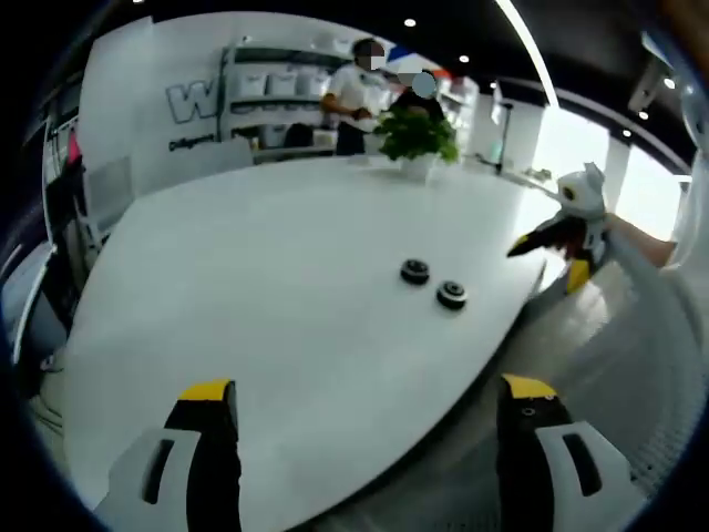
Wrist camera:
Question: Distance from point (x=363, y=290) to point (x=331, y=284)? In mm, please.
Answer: 46 millimetres

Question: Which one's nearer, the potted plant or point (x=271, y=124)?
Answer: the potted plant

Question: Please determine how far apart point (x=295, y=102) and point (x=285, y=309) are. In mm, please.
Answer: 2409 millimetres

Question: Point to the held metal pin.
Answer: no held metal pin in this image

